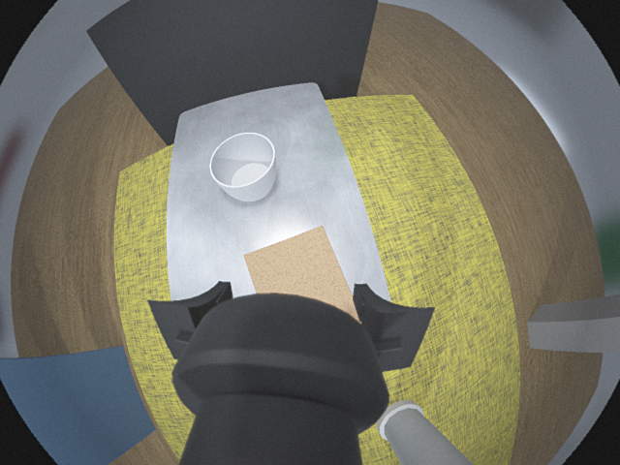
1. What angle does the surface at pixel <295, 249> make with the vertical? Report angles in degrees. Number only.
90
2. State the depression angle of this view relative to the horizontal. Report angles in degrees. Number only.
74
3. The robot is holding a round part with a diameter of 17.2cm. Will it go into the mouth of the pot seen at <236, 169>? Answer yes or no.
No
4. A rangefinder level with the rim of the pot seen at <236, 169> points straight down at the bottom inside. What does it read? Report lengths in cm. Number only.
7.6
